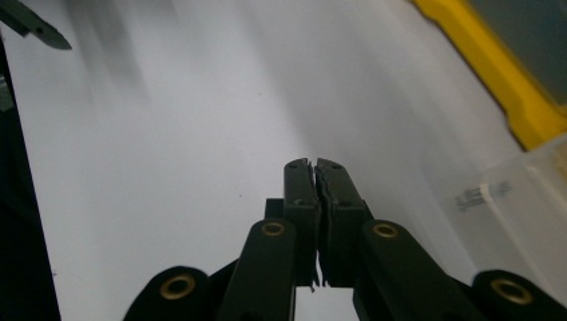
### Estimate the camera's range to the spot at pixel (x=396, y=288). Use inches. A rough figure will do. Leave out the unit.
2

### The spot at pixel (x=396, y=288) and the spot at pixel (x=368, y=27): distance, in inches? A rough figure will do. Leave out the unit.
8

### What distance is the spot at pixel (x=503, y=18) from the camera at, in inches? A rough figure will do. Leave out the unit.
6

### Guess how far the spot at pixel (x=389, y=31) is from the lens. Use inches. A rough figure will do. Leave out the unit.
8

### distance from camera to the spot at pixel (x=250, y=174), in inches? A rough figure will do. Leave out the unit.
8

### What's the camera depth reading for the spot at pixel (x=368, y=27), in inches? A rough figure will do. Leave out the unit.
8

